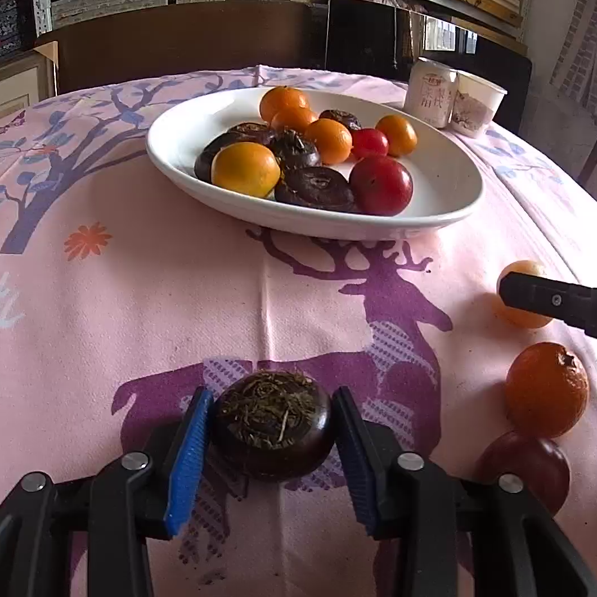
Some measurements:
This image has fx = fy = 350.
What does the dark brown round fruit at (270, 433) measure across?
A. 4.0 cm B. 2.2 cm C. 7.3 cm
A

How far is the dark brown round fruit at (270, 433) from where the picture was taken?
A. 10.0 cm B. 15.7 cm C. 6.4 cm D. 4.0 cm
A

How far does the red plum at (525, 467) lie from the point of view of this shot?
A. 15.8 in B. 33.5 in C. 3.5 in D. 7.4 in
C

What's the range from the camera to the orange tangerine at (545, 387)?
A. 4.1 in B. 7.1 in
A

